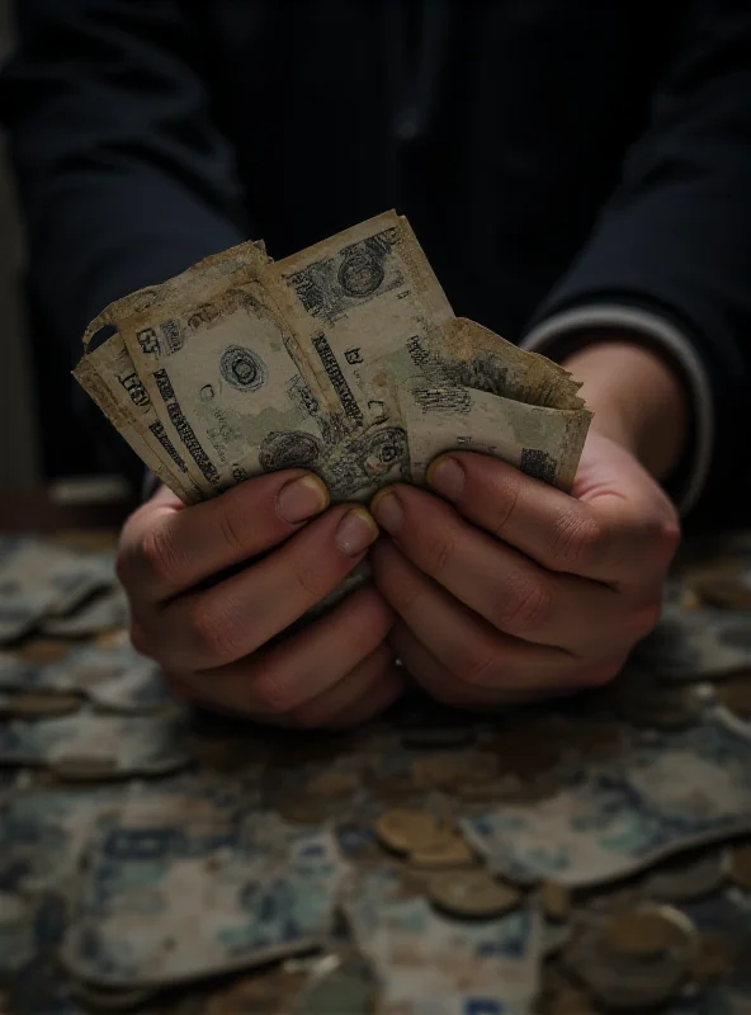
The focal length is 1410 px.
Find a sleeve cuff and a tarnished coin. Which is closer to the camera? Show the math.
Sleeve cuff: at (660, 336), depth ≈ 51.8 cm
Tarnished coin: at (471, 893), depth ≈ 38.7 cm
Depths: 38.7 < 51.8
Closer: tarnished coin
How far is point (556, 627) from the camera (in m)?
0.426
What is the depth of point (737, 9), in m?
0.631
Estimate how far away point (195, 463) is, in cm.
41.6
